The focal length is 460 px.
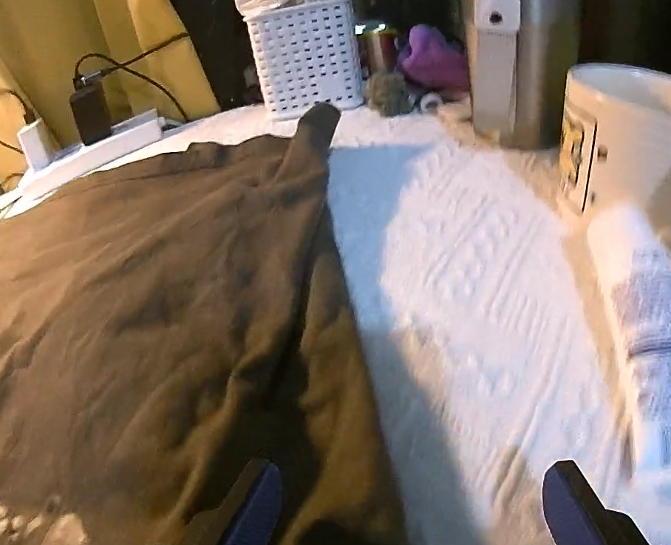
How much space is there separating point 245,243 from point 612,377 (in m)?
0.19

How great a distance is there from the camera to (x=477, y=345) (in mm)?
171

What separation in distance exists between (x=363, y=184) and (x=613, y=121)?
0.16 metres

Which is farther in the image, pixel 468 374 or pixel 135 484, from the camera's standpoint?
pixel 468 374

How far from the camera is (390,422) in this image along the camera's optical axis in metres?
0.15

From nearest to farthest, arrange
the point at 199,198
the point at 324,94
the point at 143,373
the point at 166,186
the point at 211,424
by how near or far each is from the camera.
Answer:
the point at 211,424, the point at 143,373, the point at 199,198, the point at 166,186, the point at 324,94

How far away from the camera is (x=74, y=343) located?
0.21 m

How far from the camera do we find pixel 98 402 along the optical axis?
17.4 centimetres

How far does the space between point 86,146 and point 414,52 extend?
37.6 cm

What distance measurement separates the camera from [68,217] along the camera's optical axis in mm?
342

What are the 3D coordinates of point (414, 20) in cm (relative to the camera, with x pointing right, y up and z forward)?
(10.5, 40.8, 64.3)

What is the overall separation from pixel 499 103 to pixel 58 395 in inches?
11.84

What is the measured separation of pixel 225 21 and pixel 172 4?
0.216 ft

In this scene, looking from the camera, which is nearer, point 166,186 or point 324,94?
point 166,186

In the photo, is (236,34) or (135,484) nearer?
(135,484)

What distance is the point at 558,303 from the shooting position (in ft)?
0.59

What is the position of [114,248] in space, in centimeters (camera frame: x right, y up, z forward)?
(-14.5, 2.1, 27.4)

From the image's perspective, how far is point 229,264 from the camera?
22.7 cm

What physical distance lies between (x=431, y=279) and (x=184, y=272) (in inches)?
4.92

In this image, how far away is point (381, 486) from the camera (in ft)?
0.41

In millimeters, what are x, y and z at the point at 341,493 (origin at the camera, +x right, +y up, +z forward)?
(0, -65, 125)

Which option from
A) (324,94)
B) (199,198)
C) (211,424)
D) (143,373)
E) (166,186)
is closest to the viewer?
(211,424)

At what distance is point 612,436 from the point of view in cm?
12.6
